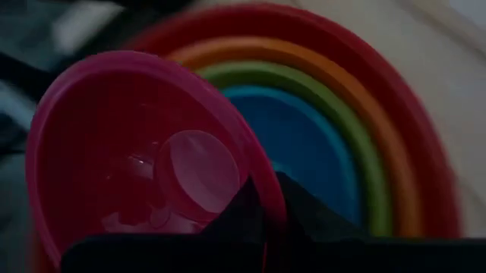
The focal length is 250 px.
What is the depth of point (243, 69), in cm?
17.2
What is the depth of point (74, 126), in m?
0.122
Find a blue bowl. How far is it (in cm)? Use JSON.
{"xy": [302, 143], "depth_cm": 16.0}
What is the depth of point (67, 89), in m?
0.108
